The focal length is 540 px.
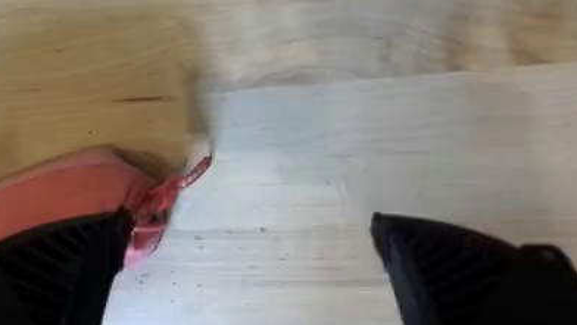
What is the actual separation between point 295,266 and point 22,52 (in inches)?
8.79

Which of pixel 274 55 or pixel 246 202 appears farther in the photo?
pixel 246 202

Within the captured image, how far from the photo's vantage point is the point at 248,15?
12.15 inches

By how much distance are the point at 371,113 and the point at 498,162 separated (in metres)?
0.08

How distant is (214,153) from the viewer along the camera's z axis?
34.0 cm

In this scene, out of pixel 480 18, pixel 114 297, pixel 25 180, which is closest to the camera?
pixel 480 18

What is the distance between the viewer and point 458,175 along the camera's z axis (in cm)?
32.9

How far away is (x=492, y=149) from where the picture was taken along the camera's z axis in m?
0.32

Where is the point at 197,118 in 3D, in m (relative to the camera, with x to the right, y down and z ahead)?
(-0.057, -0.028, 0.333)

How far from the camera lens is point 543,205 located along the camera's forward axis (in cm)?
32.9

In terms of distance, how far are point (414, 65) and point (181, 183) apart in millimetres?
156

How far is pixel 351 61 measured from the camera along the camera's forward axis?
31.2 centimetres

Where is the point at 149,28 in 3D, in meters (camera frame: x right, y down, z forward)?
(-0.083, -0.080, 0.317)

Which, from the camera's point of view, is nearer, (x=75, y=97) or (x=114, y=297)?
(x=75, y=97)

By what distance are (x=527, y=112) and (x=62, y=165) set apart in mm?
275

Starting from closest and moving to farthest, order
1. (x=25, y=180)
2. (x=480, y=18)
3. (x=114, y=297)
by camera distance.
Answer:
(x=480, y=18) → (x=25, y=180) → (x=114, y=297)

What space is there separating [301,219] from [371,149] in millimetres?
65

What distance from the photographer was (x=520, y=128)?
31.6cm

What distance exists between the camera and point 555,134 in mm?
315

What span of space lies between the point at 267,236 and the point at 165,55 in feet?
0.43

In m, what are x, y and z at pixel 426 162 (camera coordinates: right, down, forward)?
(0.081, 0.000, 0.328)

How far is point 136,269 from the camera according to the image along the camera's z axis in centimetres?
37.4

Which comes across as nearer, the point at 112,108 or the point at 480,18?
the point at 480,18
